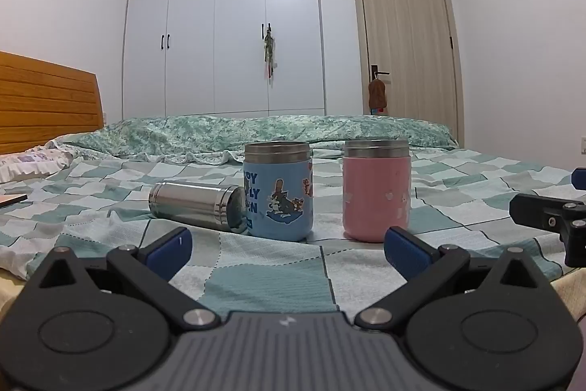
Suppose the robot is aiming for the pink cup near (376, 191) but is positioned above the blue cartoon cup near (278, 192) by mistake. To fix this, should it move right or left?
right

Which vertical rule-of-thirds line is the bare steel cup near (195, 205) nearer to: right or left?
left

Looking through the camera, which side of the pink cup near (376, 191) does the bare steel cup near (195, 205) sit on, left or right?
left

